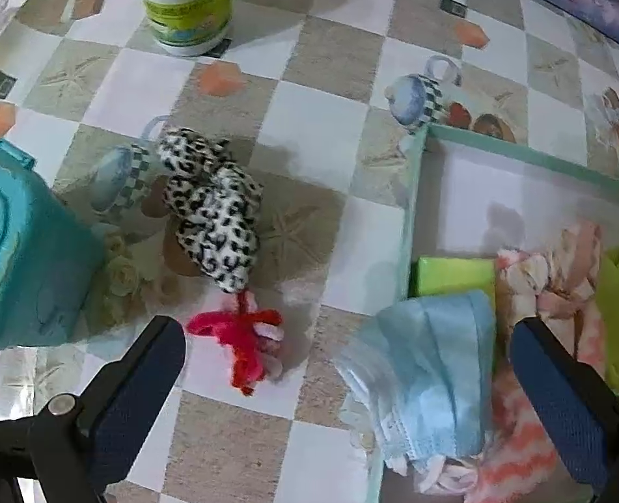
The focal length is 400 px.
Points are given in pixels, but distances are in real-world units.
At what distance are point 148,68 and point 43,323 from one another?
182 millimetres

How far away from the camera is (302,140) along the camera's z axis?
0.242 meters

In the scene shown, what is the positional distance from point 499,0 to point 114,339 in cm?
41.6

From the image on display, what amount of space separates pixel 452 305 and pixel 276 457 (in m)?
0.126

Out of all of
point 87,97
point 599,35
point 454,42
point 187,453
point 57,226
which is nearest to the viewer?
point 57,226

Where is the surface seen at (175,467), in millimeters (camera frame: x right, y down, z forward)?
(-77, 123, 193)

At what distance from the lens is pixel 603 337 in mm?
180

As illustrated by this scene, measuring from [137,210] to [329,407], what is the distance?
0.516 ft

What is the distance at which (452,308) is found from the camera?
6.77 inches

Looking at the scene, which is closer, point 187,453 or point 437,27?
point 187,453

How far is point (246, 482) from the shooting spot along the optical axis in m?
0.196

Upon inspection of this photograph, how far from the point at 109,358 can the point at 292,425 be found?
0.109m

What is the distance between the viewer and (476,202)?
0.785 ft

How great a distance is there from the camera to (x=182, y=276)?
21.8 cm

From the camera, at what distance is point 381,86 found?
0.839 feet

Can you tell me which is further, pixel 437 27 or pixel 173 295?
pixel 437 27

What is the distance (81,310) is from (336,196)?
0.169 meters

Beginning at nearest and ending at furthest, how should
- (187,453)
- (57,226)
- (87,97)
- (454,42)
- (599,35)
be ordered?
(57,226)
(187,453)
(87,97)
(454,42)
(599,35)

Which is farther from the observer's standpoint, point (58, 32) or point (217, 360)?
point (58, 32)

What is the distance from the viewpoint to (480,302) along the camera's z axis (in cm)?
17.4

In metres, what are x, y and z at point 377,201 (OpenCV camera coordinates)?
(0.041, -0.030, 0.238)

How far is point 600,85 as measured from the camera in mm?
280

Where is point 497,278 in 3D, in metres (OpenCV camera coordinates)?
(0.108, 0.018, 0.213)
